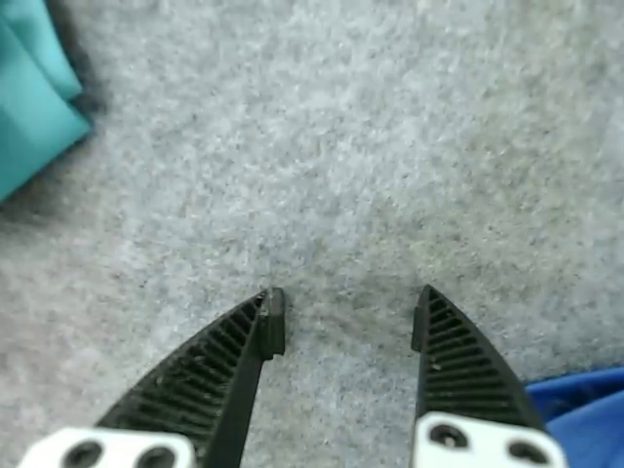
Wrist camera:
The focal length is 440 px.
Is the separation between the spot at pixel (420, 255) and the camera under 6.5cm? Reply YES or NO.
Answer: NO.
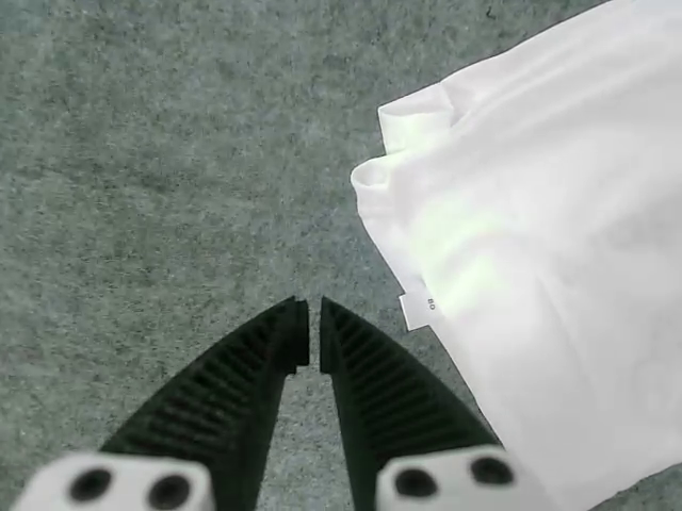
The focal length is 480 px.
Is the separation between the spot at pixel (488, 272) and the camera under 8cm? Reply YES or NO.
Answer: NO.
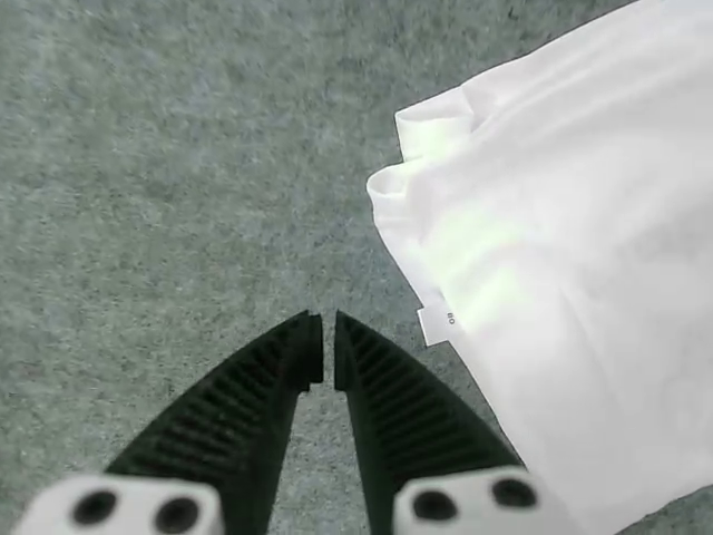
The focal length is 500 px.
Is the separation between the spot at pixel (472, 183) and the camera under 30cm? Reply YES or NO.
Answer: YES.
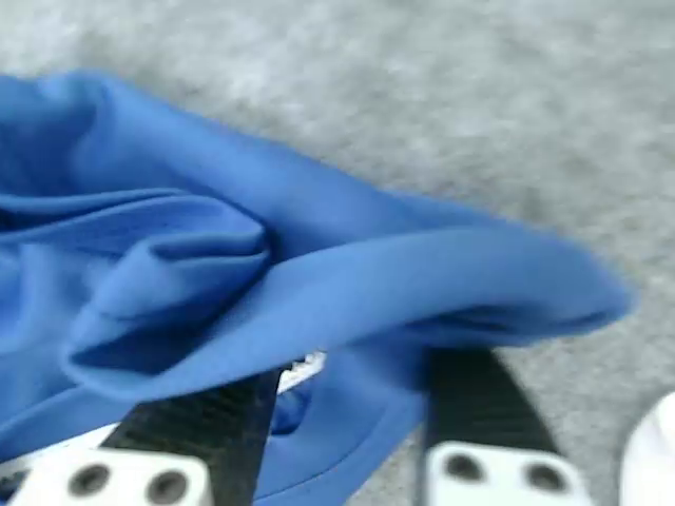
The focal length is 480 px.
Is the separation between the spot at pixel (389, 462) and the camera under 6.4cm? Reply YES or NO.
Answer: NO.
